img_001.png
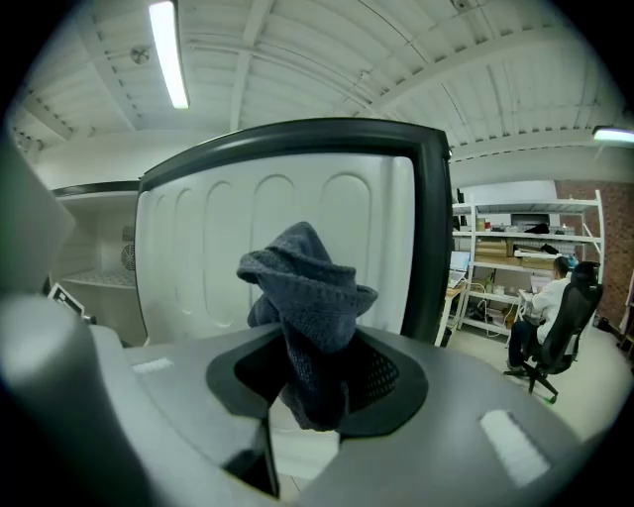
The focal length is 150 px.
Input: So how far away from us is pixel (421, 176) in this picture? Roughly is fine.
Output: 9cm
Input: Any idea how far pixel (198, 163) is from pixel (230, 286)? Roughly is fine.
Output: 14cm
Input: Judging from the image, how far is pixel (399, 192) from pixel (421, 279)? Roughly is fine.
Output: 6cm
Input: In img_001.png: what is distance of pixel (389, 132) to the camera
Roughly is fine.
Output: 9cm
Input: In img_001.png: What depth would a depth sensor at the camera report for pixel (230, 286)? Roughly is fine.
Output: 13cm
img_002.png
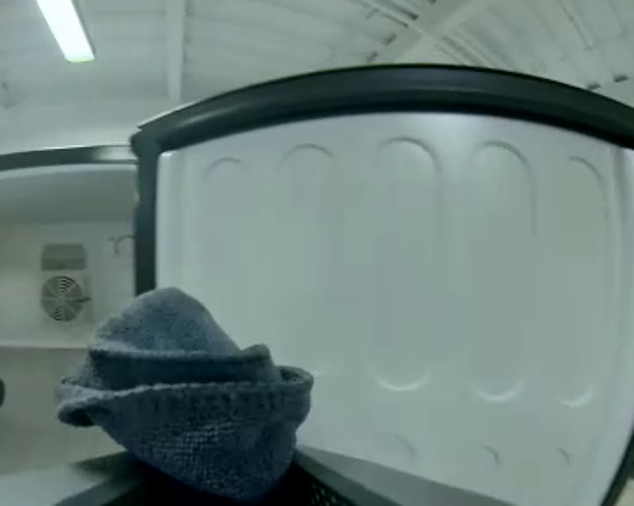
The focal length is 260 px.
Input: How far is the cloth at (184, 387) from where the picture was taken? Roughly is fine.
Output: 5cm
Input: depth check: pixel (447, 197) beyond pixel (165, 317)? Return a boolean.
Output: true
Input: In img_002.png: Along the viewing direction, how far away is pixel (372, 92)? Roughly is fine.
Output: 17cm
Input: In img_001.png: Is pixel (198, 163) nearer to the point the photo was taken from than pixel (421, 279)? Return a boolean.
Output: false
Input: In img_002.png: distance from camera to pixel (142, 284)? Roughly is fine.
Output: 18cm
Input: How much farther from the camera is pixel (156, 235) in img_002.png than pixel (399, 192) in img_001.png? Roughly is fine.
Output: 9cm
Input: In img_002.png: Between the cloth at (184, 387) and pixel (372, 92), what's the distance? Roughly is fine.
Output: 19cm
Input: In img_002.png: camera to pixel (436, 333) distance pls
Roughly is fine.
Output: 15cm
